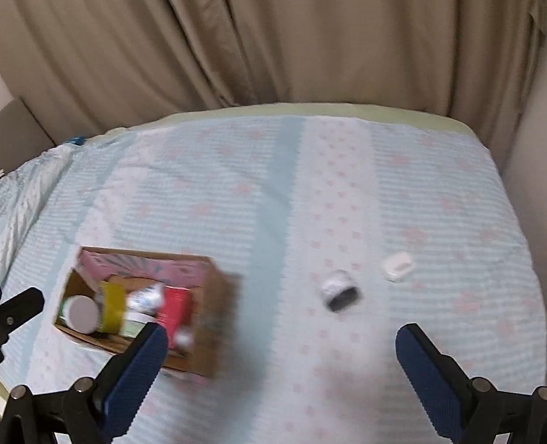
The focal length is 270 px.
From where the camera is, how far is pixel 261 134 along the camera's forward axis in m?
0.63

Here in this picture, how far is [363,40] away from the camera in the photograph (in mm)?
533

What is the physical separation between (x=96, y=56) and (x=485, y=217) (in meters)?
1.16

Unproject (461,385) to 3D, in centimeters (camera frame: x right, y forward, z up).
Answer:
(5.9, 5.7, -5.0)

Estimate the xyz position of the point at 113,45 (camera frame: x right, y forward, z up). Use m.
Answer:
(-0.505, 0.607, 0.574)

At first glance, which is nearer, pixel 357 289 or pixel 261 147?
pixel 357 289

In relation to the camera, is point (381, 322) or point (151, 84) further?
point (151, 84)

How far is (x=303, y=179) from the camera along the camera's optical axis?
1.703ft

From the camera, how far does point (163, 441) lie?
27.4 centimetres

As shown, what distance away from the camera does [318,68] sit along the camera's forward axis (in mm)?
630

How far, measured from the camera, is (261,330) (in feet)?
1.20

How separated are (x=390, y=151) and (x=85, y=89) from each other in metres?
1.05

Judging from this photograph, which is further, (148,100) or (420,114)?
(148,100)

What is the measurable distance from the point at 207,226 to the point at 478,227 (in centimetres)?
50.4

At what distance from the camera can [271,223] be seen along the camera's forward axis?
473mm

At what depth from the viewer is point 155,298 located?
0.38m

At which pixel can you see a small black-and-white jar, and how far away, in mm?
(339, 289), 342 mm

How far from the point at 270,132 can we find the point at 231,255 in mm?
327

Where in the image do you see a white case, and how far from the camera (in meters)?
[397,266], 0.375 meters

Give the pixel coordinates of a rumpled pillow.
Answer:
(5,217)
